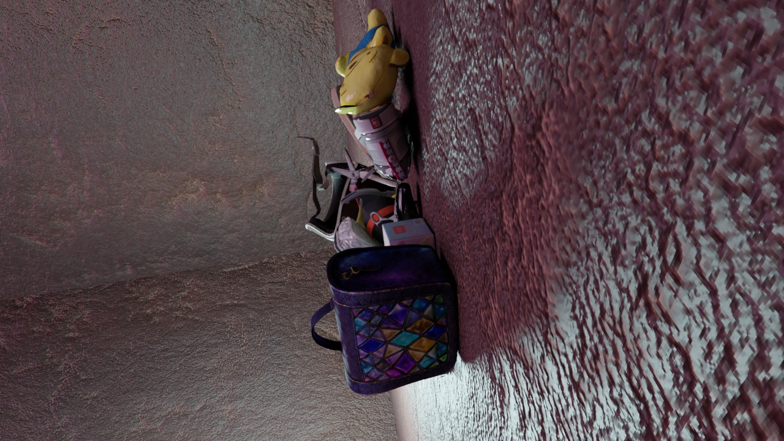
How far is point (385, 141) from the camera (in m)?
0.978
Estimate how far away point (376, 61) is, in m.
0.931
